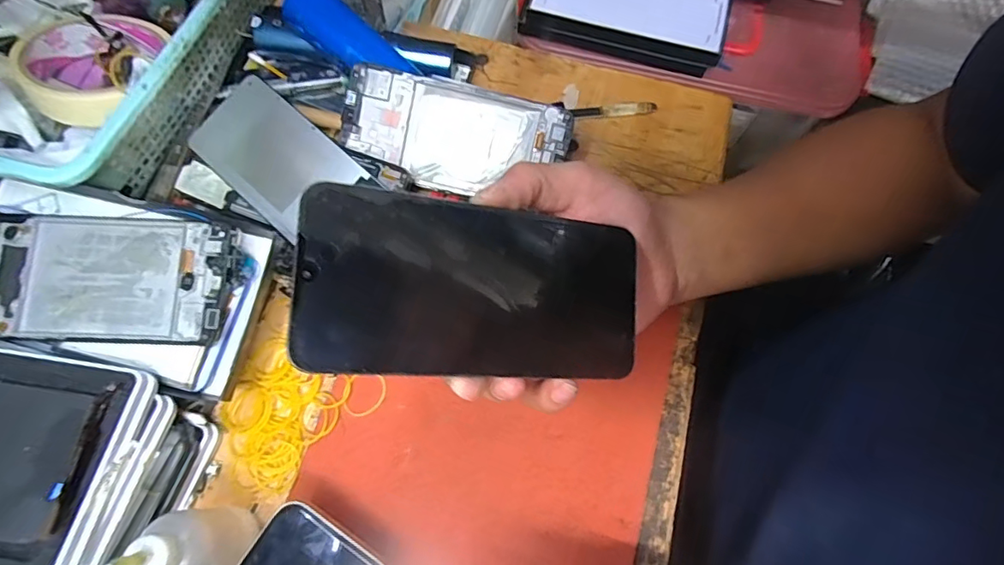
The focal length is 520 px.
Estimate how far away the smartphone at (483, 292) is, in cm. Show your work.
Edges: (295, 277), (635, 284)
Actual span across the line of sight ≈ 14.9 cm
Apparent span = √((635 − 295)² + (284 − 277)²) = 340 px
Distance from the camera = focal length × actual span ÷ apparent span = 520 × 14.9 ÷ 340 = 22.8 cm
